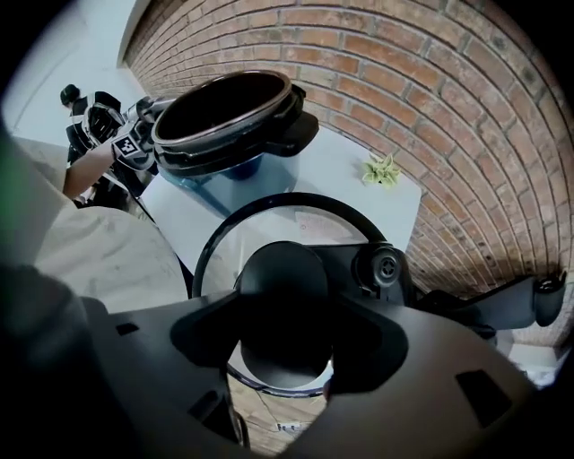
In camera coordinates, the surface at 341,190 has a depth of 33.2 centimeters.
In this image, the depth of the surface at 342,131 is roughly 38.0 centimeters.
The surface at 199,253 lies at roughly 30.0 centimeters from the camera.
A string stretched from the surface at 199,253 to the surface at 380,212 would measure 46.9 centimeters.
Relative to the camera, the surface at 221,184 sits at a depth of 16.9 centimeters.
The straight-line distance between the surface at 317,104 and the surface at 221,184 is 41.9 centimeters.
In the comparison between the surface at 380,212 and the surface at 273,263, the closer to the camera is the surface at 273,263.
